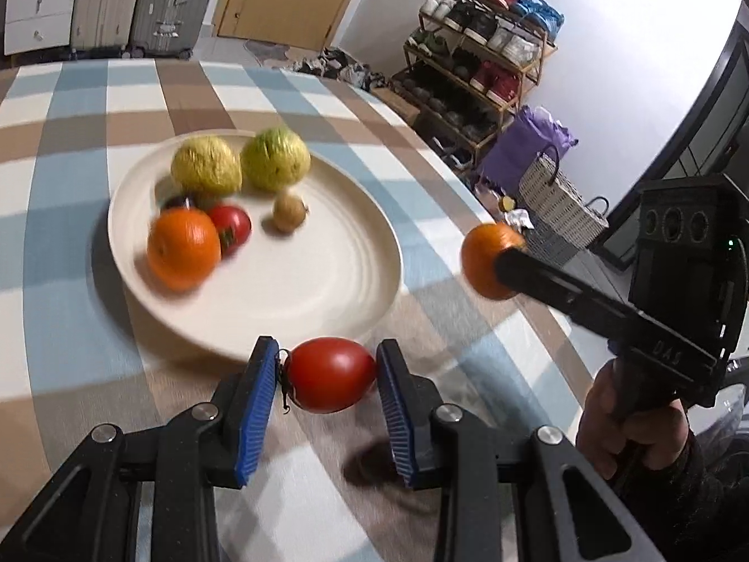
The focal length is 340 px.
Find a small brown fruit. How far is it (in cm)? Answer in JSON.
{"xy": [291, 211], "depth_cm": 23.3}
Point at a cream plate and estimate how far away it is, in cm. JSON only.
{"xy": [328, 279], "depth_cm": 23.6}
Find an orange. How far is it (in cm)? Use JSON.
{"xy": [182, 244], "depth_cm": 16.2}
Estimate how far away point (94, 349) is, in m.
0.143
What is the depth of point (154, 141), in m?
0.261
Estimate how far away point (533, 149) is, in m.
1.139
